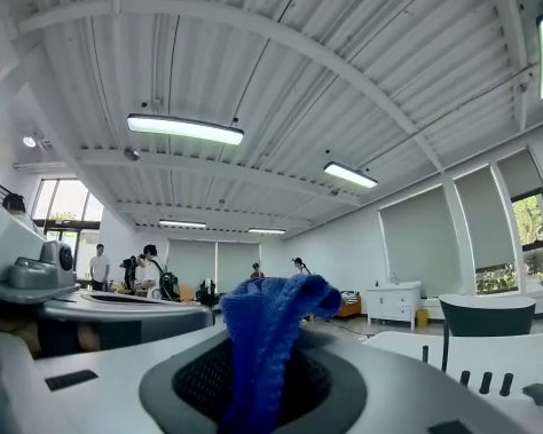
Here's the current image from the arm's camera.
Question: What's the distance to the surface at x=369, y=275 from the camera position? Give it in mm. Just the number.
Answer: 3672

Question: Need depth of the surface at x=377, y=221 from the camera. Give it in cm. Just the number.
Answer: 378.3

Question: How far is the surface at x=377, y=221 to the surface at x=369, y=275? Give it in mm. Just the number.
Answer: 1267

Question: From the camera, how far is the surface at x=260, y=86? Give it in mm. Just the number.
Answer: 1566

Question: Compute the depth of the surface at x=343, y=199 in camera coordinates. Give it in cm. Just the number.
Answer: 372.7

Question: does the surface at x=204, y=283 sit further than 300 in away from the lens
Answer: No

